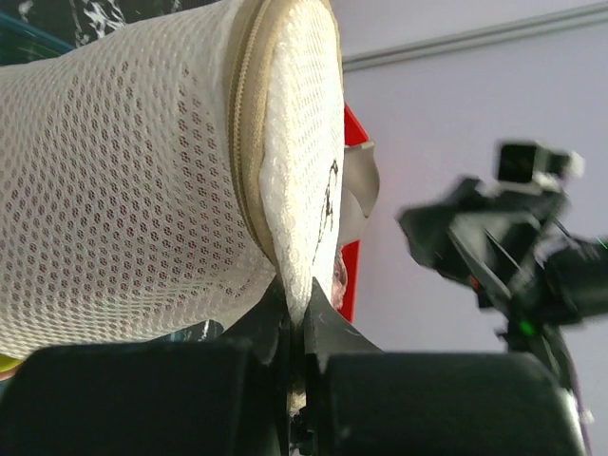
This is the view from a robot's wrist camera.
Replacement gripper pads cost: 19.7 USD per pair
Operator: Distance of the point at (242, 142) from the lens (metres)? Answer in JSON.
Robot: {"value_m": 0.103}
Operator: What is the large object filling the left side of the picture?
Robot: It is a piece of white, mesh-like fabric with a beige edge.
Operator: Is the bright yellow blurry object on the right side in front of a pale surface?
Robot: The blurry object on the right is in front of a pale surface, but it is mostly black, not bright yellow.
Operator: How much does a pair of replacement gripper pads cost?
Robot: 19.7 USD
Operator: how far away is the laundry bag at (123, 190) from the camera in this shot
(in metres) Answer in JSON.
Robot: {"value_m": 0.142}
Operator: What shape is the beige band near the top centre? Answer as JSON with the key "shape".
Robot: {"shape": "long, narrow curved strip"}
